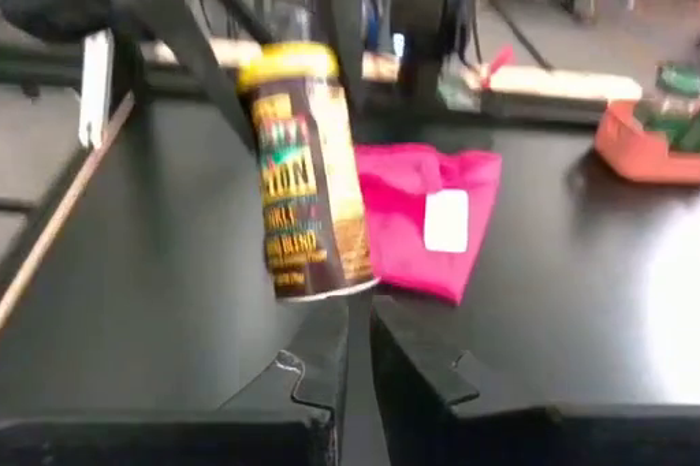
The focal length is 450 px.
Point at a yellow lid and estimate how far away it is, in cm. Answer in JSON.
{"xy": [297, 59], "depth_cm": 18.7}
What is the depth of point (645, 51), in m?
3.475
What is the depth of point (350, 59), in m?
0.199
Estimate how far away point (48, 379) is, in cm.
27.7
